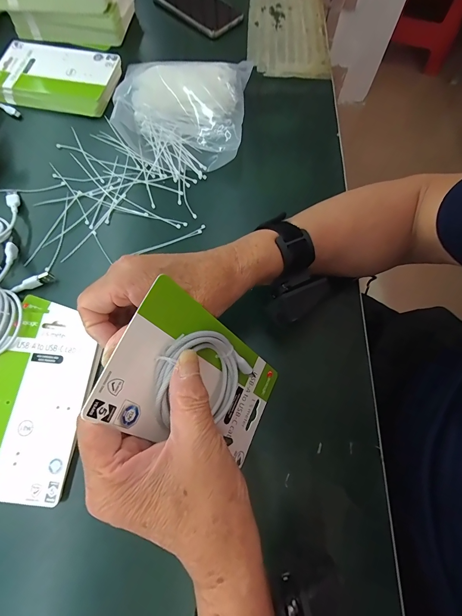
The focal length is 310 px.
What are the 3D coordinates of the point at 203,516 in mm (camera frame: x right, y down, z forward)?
(-16, 117, 172)

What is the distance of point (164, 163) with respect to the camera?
411mm

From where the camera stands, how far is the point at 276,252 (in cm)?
26.7

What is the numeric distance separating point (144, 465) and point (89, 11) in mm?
606

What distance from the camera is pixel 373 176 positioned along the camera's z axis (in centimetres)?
169.2

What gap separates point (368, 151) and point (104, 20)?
148.5cm

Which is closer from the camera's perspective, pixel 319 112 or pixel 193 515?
pixel 193 515

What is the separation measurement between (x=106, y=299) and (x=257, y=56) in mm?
484

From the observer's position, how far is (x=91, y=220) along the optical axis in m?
0.387

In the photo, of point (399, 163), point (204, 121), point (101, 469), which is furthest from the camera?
point (399, 163)

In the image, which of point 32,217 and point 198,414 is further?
point 32,217

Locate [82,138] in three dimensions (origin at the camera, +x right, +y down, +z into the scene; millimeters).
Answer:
(-208, -237, 431)

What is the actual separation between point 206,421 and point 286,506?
168 millimetres

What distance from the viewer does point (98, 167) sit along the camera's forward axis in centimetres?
41.3

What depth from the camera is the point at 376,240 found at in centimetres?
30.4

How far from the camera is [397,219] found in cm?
30.0

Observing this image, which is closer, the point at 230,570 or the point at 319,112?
the point at 230,570

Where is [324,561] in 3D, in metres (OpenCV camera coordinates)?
(0.083, 0.224, 0.273)

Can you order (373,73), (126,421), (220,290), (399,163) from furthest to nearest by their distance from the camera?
1. (399,163)
2. (373,73)
3. (220,290)
4. (126,421)

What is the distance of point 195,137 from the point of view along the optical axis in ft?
1.358

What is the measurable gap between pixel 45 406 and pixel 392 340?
0.452 m

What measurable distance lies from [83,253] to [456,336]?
512 mm

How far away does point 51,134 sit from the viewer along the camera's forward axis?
43.7cm
